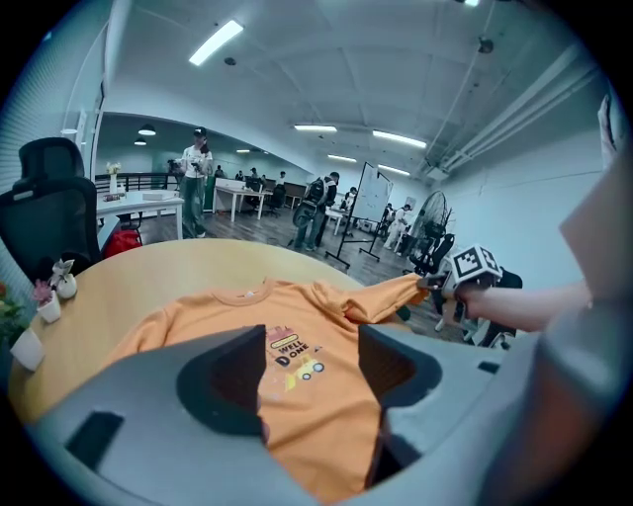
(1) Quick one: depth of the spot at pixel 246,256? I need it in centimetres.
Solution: 51.8
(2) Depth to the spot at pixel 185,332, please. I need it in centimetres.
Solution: 19.3
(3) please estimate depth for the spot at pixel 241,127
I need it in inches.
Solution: 120.0
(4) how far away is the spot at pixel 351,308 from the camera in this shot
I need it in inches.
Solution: 12.6
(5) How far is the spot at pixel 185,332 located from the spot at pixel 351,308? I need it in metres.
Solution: 0.334
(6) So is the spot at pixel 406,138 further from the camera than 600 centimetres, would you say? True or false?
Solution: False
